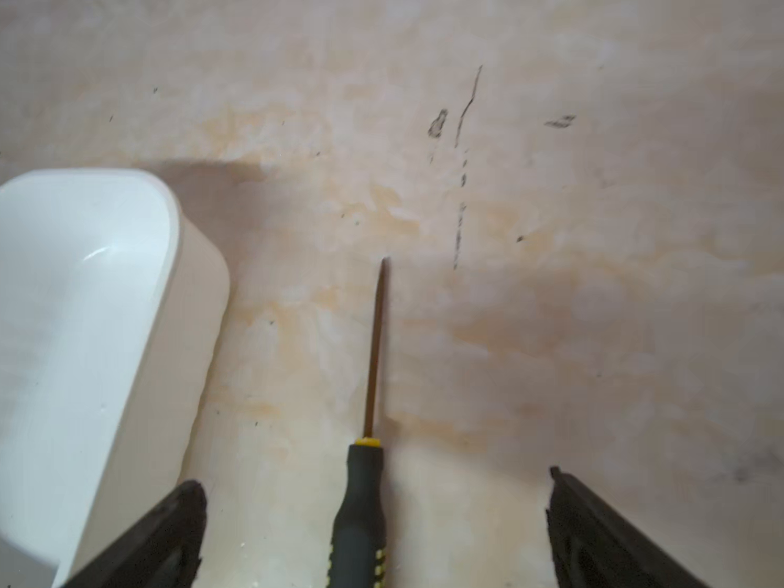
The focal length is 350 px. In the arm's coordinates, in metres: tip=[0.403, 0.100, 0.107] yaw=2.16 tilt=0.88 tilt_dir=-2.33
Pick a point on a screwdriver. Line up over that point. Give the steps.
Screwdriver: at (357, 559)
Going straight down, the gripper lands at: (418, 485)
Gap right in the image ≈ -0.026 m
Gap up in the image ≈ -0.027 m
Image right, in the arm's axes = (cos(yaw), sin(yaw)) = (cos(2.16), sin(2.16)) = (-0.556, 0.831)
Image up, in the arm's axes = (-sin(yaw), cos(yaw)) = (-0.831, -0.556)
Move = gap right · image right + gap up · image up = -0.026 · (-0.556, 0.831) + (-0.027) · (-0.831, -0.556) = (0.037, -0.007) m
New position = tip + move = (0.403, 0.100) + (0.037, -0.007) = (0.440, 0.093) m
Distance to move = √(0.037² + (-0.007)²) = 0.038 m
Already lined up (within 0.02 m)? 0.038 ≥ 0.02, so no
